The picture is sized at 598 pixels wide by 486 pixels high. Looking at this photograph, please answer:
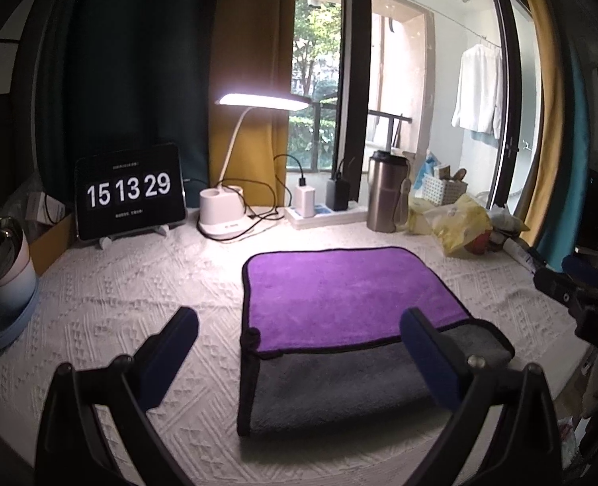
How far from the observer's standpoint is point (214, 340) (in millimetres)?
238

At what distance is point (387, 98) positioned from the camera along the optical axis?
233.6 cm

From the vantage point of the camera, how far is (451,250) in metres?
0.406

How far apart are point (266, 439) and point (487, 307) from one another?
0.346 metres

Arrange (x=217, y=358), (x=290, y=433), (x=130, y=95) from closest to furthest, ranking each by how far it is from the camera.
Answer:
(x=290, y=433)
(x=217, y=358)
(x=130, y=95)

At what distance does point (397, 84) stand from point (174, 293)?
2.862 m

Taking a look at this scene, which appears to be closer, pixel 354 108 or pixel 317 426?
pixel 317 426

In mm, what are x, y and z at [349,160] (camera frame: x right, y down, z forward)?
(144, -233, 656)

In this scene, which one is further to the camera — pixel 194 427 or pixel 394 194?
pixel 394 194

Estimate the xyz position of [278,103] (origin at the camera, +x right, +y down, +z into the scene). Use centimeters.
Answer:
(-3.2, -21.2, 32.9)

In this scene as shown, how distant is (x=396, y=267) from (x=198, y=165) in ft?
1.501

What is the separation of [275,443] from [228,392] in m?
0.065

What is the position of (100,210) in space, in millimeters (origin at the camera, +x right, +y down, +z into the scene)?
(-401, -64, 369)

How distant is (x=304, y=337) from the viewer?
24.8 cm

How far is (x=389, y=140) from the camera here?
7.156 feet

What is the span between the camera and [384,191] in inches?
18.32

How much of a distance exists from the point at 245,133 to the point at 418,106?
2.256 meters

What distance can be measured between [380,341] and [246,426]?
0.532ft

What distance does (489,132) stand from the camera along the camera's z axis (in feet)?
4.131

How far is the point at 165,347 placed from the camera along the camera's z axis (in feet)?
0.254

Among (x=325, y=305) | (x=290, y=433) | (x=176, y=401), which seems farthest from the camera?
(x=325, y=305)

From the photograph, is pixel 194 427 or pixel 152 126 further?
pixel 152 126

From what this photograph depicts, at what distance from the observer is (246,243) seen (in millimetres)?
437
